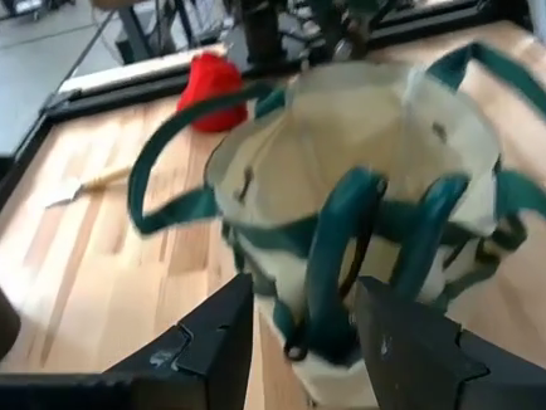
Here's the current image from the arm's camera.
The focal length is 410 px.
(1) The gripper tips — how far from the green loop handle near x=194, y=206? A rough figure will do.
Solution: Estimated at 11 centimetres.
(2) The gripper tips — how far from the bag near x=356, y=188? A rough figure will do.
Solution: Estimated at 5 centimetres.
